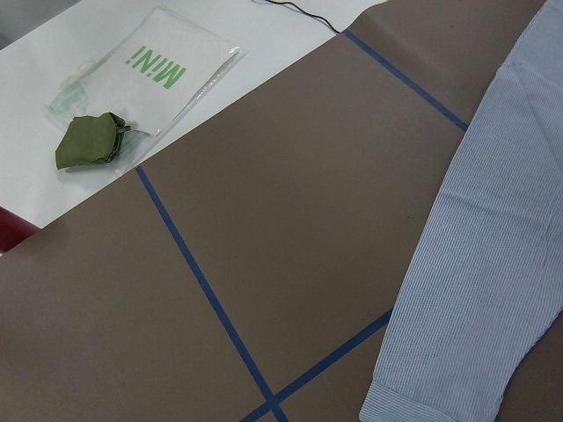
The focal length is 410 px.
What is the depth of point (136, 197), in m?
0.61
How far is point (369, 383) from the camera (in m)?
0.43
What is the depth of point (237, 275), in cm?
52.0
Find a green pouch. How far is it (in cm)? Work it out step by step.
Pixel: (92, 140)
Opposite edges: (58, 144), (122, 135)
Span in the image = √((122 − 58)² + (144 − 135)²) = 65 px
True span ≈ 13.1 cm
Depth = focal length × true span / span in the image = 410 × 13.1 / 65 = 82.6 cm
